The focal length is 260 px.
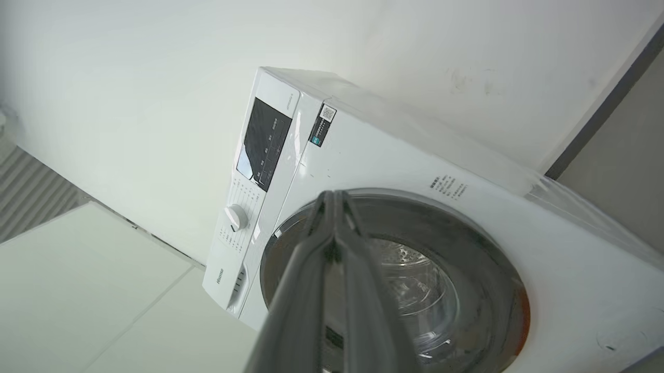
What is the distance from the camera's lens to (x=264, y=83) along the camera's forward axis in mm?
434

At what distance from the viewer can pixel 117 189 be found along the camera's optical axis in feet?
4.861

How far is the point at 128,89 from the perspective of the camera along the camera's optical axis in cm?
121.2

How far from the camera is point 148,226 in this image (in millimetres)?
1514

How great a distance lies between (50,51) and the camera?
1272mm

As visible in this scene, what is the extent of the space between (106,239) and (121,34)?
3.516 ft

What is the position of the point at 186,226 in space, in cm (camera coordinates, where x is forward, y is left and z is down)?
(141.9, 80.1, 23.9)

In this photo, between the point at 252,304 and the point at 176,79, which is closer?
the point at 252,304

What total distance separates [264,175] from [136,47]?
115.2 centimetres

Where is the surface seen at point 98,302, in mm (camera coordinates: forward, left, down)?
(1121, 1058, 548)

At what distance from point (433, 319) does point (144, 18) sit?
152.1 centimetres

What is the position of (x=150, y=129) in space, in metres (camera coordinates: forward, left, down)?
(1.256, 0.894, -0.268)

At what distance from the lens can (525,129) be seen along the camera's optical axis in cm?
83.4

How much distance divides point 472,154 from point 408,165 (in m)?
0.226

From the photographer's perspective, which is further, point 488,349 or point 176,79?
point 176,79

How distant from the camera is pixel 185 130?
47.23 inches

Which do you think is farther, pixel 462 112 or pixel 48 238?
pixel 48 238

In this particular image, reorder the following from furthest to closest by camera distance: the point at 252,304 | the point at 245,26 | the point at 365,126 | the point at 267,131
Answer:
the point at 245,26, the point at 252,304, the point at 267,131, the point at 365,126

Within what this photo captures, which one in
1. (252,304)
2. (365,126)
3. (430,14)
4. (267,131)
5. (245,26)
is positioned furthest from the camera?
(245,26)

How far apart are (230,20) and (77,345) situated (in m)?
1.429

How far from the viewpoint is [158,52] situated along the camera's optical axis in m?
1.099

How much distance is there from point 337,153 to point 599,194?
2.580ft

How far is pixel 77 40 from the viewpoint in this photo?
47.31 inches
